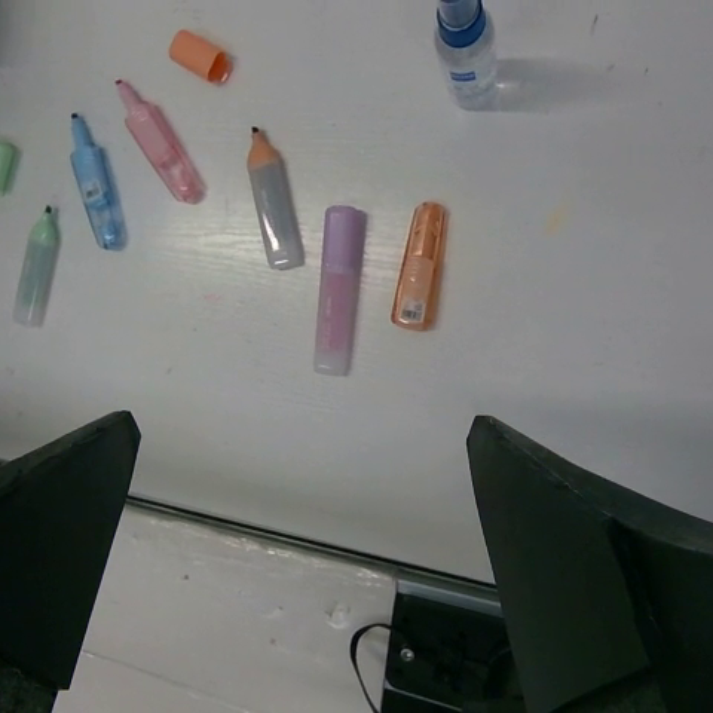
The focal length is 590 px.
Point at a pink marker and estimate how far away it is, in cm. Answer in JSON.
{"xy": [146, 122], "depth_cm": 44.1}
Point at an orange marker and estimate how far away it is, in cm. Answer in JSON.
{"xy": [419, 281], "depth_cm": 38.7}
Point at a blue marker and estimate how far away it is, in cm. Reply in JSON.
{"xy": [89, 162], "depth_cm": 45.9}
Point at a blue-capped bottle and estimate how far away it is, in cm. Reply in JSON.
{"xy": [465, 25], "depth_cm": 27.8}
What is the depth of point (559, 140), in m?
0.36
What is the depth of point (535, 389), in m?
0.38
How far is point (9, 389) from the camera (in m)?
0.52
